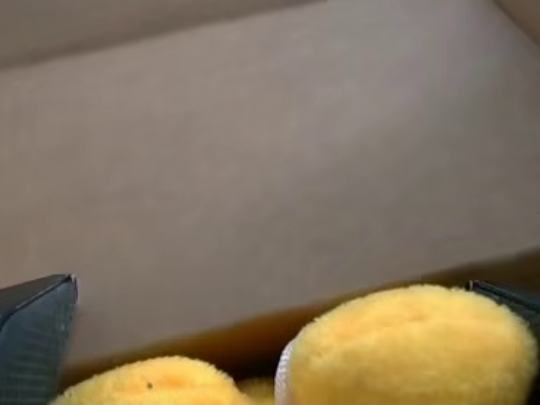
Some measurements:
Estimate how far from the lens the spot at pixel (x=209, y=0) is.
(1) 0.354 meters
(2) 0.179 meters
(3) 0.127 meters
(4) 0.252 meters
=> (2) 0.179 meters
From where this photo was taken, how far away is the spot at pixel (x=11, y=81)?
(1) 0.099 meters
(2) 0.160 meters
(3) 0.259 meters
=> (2) 0.160 meters
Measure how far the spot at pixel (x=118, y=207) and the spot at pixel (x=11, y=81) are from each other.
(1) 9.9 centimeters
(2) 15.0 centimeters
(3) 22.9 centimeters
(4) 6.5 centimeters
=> (4) 6.5 centimeters
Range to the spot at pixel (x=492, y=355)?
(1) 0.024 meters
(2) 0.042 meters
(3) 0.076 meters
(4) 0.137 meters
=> (3) 0.076 meters
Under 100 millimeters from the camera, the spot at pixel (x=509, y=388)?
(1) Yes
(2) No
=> (1) Yes
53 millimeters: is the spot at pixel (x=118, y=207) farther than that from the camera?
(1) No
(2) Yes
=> (2) Yes
